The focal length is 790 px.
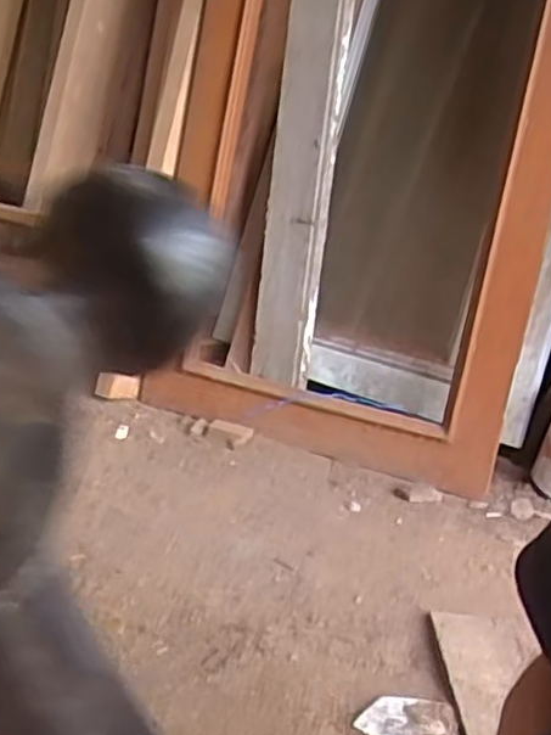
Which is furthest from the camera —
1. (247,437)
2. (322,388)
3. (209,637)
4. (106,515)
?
(322,388)

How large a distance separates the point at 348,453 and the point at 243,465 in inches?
8.06

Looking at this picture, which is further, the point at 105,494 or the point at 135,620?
the point at 105,494

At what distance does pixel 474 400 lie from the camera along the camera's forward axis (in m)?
1.496

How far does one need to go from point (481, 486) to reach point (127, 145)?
3.515 feet

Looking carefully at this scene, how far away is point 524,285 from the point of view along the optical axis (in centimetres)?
144.0

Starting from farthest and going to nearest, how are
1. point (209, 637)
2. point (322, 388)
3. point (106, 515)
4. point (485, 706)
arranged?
point (322, 388), point (106, 515), point (209, 637), point (485, 706)

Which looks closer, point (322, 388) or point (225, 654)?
point (225, 654)

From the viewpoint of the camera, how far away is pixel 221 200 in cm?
183.4

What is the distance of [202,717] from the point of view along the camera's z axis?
81.4 cm

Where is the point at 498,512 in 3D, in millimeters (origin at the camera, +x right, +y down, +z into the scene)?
(387, 253, 1367)

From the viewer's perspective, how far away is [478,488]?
148.9 centimetres

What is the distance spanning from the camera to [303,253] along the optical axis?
1633 millimetres

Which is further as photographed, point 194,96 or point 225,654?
point 194,96

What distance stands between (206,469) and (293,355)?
413 mm

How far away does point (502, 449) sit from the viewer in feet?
4.941

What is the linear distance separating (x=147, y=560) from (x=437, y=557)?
0.429m

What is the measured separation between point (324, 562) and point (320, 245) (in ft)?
2.235

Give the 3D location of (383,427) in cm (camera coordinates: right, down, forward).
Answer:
(19.7, 10.9, 143.6)

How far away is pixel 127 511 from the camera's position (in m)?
1.220

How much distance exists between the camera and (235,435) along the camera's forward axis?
151.0cm

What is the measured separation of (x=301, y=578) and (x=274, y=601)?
0.073 meters

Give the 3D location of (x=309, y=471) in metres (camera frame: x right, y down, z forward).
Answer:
(0.061, 0.184, 1.406)
